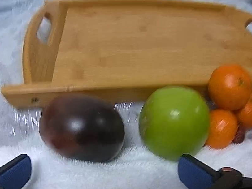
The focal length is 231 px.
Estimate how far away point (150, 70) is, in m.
0.25
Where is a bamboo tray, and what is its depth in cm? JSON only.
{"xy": [138, 50], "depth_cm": 28.5}
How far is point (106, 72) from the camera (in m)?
0.25
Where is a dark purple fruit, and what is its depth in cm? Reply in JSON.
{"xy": [82, 132], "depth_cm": 14.4}
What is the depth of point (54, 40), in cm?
29.4
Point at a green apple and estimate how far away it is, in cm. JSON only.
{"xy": [174, 122], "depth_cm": 16.1}
